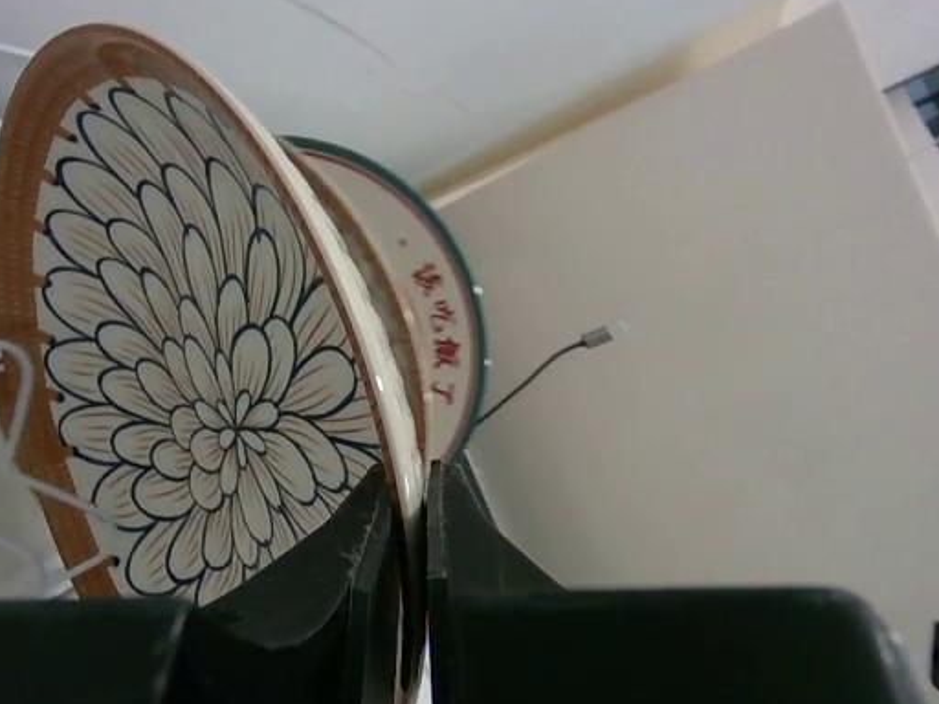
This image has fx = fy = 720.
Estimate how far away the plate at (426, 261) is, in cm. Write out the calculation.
True size: about 13.3 cm
Opposite edges: (353, 151), (476, 415)
Apparent size = sqrt((476 - 353)^2 + (415 - 151)^2) = 291 px
Distance = focal length * true size / apparent size = 720 * 13.3 / 291 = 32.9 cm
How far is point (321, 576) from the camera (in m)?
0.086
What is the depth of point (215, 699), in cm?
4.2
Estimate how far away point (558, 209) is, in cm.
90.8
